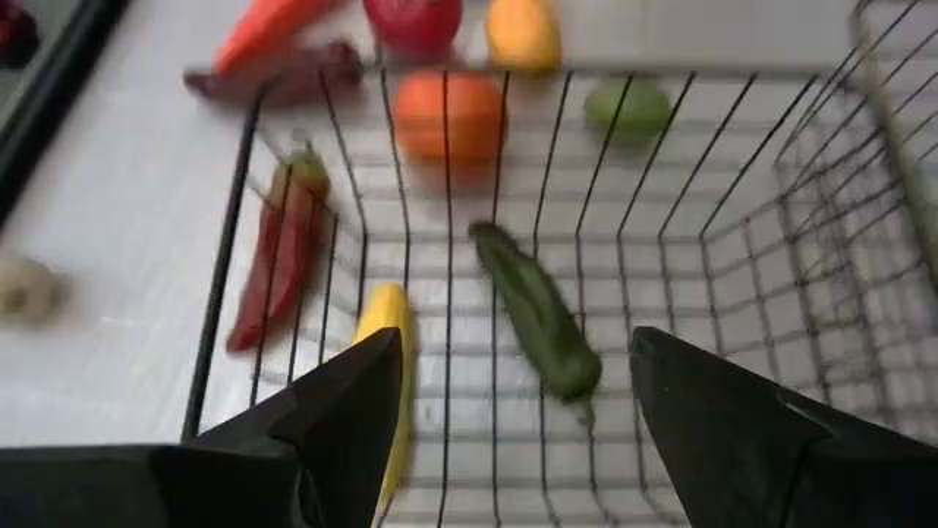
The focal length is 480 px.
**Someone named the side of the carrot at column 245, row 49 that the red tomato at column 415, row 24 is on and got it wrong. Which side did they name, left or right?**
left

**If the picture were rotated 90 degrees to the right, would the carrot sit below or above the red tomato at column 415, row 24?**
above

